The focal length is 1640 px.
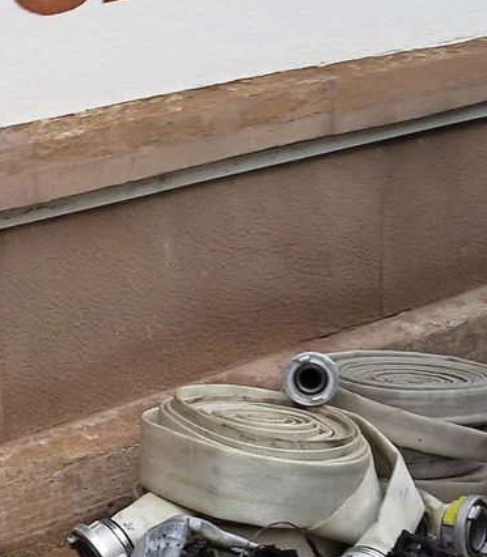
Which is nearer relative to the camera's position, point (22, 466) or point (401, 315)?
point (22, 466)

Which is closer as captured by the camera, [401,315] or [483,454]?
[483,454]

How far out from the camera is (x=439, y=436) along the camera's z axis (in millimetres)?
4664

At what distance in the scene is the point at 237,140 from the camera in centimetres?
499

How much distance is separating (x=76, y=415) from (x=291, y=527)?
3.08ft

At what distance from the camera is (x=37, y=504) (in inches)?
179

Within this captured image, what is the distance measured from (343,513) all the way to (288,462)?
0.21m

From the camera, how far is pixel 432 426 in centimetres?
466

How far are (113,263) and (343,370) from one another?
30.9 inches

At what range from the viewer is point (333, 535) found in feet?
13.8

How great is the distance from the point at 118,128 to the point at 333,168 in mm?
992

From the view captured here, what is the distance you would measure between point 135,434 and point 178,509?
0.56 m

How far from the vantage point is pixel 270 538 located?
4188 mm

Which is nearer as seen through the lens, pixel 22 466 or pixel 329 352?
pixel 22 466

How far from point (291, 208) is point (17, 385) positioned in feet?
3.84

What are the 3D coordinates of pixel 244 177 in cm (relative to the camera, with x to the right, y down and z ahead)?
(0, -32, 511)

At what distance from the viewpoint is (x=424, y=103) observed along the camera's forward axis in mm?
5631

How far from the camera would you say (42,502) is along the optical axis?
4549 millimetres

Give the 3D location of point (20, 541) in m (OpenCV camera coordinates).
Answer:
(-0.62, 0.73, 4.51)

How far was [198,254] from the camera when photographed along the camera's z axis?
5.01 meters

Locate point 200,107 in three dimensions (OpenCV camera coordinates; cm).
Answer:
(-13, -51, 487)
